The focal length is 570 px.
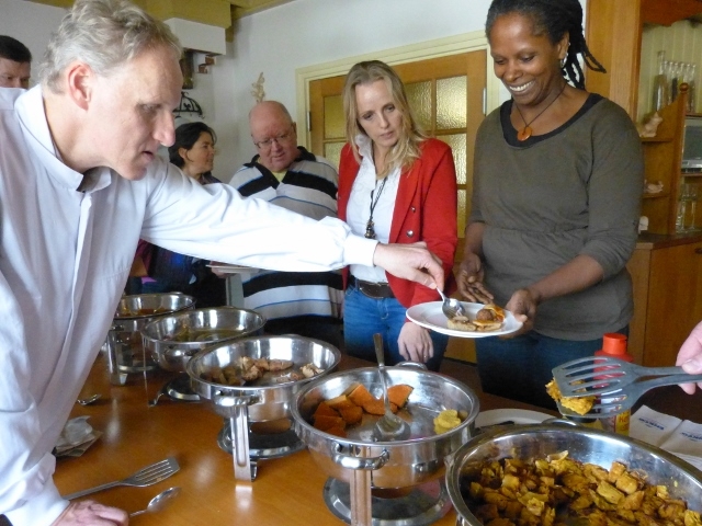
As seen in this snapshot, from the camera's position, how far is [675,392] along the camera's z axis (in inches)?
127

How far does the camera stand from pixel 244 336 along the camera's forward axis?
146cm

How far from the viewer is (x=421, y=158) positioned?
172cm

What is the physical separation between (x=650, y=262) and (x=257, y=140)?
2.13 metres

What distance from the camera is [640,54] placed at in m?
2.85

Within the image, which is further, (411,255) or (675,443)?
(411,255)

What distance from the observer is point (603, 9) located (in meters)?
2.86

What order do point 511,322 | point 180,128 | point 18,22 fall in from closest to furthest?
point 511,322 → point 180,128 → point 18,22

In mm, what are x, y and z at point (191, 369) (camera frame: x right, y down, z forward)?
(-346, 232, 1230)

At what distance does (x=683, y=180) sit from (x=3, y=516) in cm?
382

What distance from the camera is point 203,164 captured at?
106 inches

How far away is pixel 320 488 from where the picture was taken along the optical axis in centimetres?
103

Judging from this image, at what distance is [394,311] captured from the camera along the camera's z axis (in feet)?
5.87

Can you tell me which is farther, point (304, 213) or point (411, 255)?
point (304, 213)

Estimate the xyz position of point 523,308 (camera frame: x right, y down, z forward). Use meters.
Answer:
(0.41, 0.11, 1.34)

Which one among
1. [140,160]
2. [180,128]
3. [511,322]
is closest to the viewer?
[140,160]

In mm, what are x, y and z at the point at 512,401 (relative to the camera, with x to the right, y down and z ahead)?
(375, 321, 1314)

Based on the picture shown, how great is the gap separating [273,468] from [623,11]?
2.81 meters

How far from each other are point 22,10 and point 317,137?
2.06 metres

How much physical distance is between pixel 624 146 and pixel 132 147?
1139mm

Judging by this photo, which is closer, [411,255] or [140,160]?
[140,160]

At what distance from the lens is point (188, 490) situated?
104 cm

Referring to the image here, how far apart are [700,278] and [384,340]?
2.46m
